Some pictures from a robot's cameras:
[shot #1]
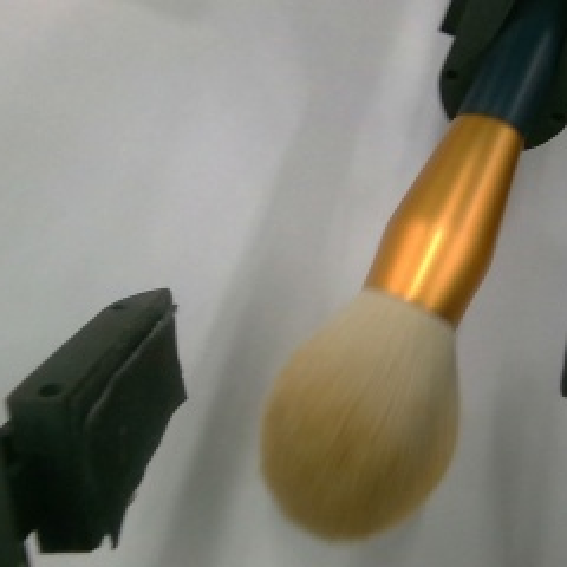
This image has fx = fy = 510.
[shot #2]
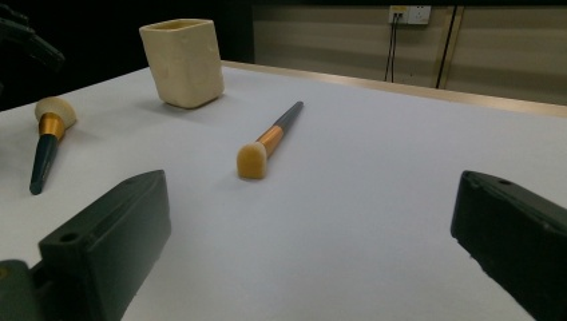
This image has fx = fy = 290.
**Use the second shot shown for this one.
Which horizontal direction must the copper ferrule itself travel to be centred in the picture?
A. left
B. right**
B. right

